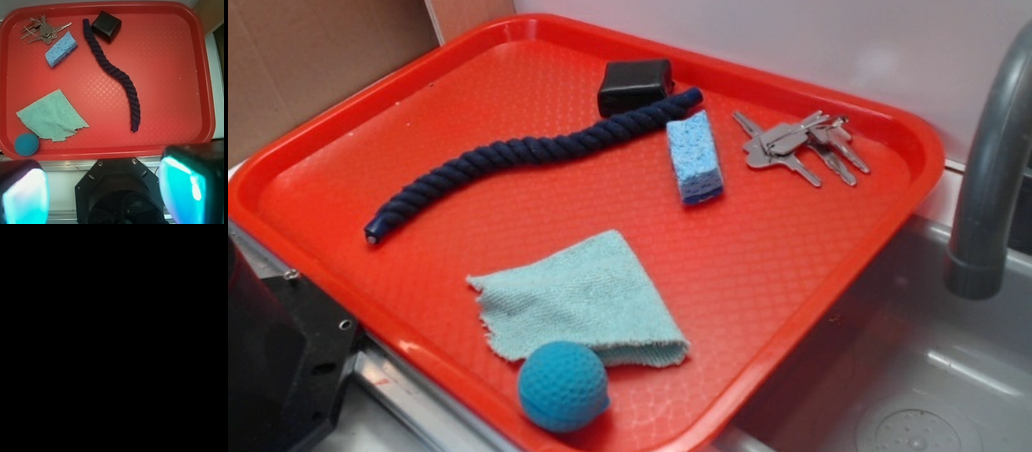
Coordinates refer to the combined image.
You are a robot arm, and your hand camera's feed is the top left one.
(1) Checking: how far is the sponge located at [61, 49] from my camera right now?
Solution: 29.2 cm
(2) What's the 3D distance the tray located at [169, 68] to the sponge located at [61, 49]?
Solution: 21.5 cm
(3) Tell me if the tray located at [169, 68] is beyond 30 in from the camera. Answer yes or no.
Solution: no
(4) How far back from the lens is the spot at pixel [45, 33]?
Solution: 30.0 cm
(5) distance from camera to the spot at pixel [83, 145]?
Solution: 29.0 cm
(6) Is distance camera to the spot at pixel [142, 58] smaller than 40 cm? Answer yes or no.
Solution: yes
